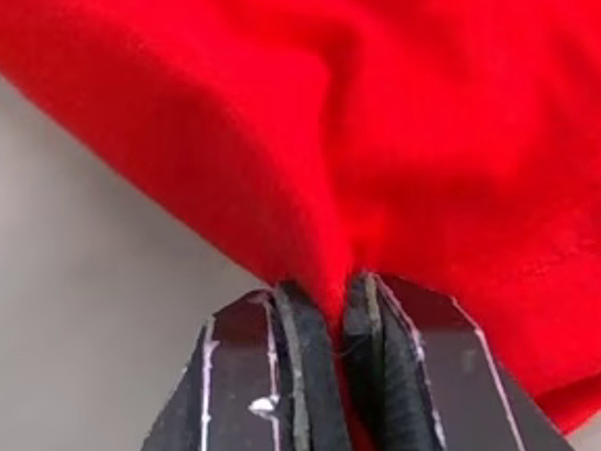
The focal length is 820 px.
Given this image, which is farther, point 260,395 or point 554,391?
point 554,391

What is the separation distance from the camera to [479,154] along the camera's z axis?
10.3 cm

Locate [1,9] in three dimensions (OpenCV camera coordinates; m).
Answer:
(-0.040, -0.029, 0.106)

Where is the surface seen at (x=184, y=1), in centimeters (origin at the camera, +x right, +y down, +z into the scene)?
(-1.5, -2.9, 10.6)

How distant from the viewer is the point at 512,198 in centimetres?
10.4

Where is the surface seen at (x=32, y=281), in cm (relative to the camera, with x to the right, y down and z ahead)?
(-3.6, 0.8, 10.6)

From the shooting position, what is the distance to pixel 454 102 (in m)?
0.105

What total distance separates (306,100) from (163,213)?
0.91 inches

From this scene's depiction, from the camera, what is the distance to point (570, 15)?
0.114 metres

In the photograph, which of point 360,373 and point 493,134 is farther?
point 493,134

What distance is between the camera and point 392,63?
0.350 ft

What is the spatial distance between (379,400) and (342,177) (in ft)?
0.099

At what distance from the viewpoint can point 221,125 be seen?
0.320 feet

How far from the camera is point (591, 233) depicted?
0.104m

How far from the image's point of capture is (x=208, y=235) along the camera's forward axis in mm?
100

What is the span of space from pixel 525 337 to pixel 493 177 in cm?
2.0

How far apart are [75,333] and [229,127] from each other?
1.33 inches

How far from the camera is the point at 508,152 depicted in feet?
0.344

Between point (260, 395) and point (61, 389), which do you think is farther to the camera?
point (61, 389)
